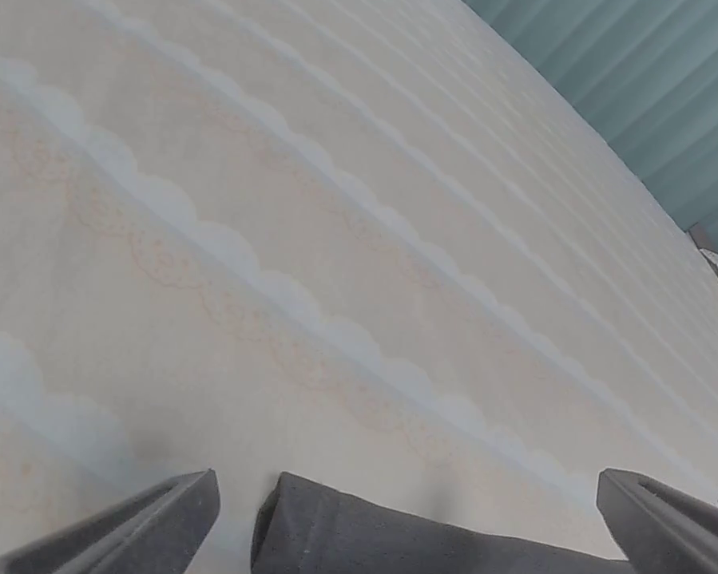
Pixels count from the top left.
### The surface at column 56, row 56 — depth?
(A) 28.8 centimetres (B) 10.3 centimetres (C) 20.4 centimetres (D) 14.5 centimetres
D

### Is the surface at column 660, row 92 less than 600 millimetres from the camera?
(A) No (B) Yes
A

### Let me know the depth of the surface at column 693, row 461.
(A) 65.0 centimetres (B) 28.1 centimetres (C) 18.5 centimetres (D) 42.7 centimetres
B

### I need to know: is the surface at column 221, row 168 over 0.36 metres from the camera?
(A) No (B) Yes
A

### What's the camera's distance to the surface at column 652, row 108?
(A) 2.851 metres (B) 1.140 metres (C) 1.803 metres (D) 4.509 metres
B

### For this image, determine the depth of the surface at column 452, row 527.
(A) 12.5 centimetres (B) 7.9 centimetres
A

